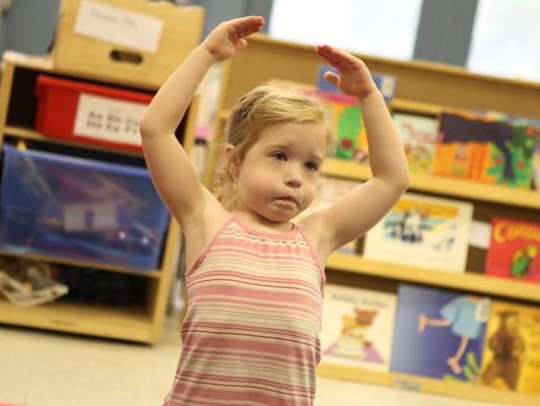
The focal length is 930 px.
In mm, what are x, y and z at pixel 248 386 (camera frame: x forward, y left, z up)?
(1246, 28, -244)

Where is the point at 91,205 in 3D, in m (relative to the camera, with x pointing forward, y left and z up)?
(2.72, 0.52, -0.01)

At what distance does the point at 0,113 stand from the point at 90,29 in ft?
1.15

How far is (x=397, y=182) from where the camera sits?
1.38 meters

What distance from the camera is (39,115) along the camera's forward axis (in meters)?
2.74

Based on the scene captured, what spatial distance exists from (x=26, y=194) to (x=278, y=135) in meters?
1.52

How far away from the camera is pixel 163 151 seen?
129 cm

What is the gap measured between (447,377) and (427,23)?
10.7 ft

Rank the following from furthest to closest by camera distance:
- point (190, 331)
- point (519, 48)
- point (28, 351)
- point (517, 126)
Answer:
point (519, 48), point (517, 126), point (28, 351), point (190, 331)

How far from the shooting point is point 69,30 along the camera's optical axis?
8.66 ft

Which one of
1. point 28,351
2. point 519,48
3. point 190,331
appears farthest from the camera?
point 519,48

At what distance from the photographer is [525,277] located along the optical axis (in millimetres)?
2912

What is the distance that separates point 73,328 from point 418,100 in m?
1.29

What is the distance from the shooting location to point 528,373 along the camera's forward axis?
2.85 metres

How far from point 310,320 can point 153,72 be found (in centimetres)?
154

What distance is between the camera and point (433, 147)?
2920 mm

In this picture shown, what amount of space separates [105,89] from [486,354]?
140cm

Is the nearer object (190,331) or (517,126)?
(190,331)

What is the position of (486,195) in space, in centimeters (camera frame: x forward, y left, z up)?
(286, -66, 2)

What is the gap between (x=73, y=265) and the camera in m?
3.01

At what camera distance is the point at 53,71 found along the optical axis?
2700mm

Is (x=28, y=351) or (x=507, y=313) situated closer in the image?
(x=28, y=351)

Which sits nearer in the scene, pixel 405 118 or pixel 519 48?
pixel 405 118
